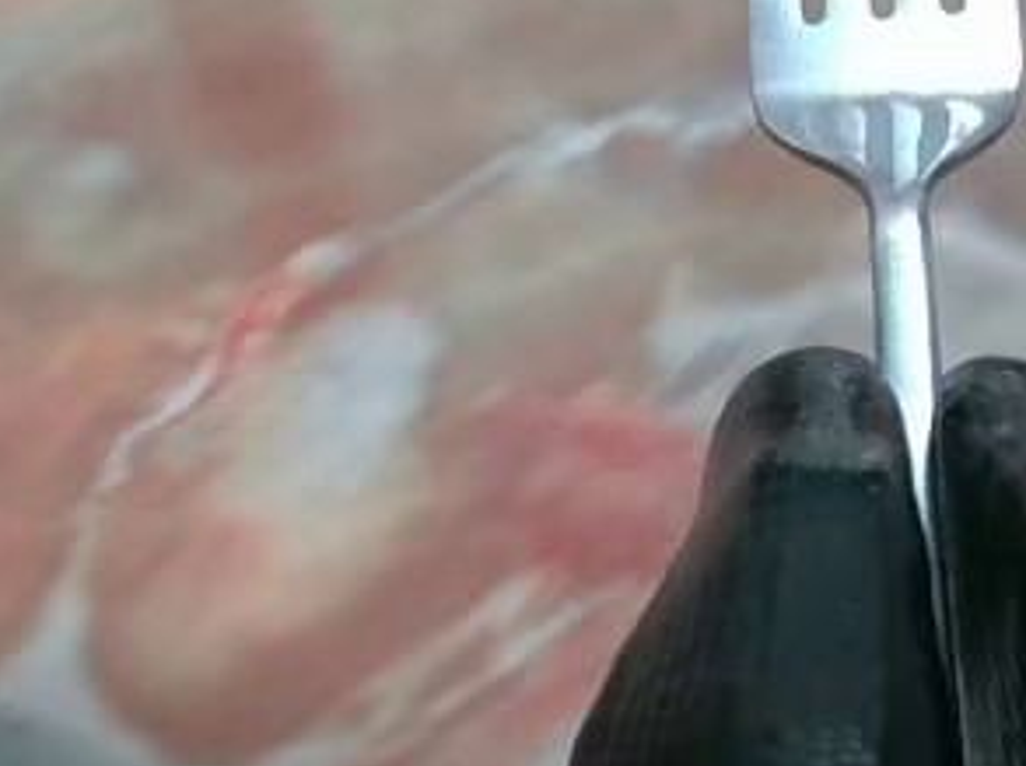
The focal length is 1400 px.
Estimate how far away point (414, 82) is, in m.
0.32
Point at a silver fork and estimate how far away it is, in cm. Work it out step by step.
Position in the image: (891, 99)
Endpoints: (754, 85), (1017, 85)
Span in the image = 1017 - 754 = 263 px
True span ≈ 2.3 cm
Depth = focal length × true span / span in the image = 1400 × 2.3 / 263 = 12.2 cm
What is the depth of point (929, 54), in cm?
12.1
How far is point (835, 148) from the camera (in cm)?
11.9
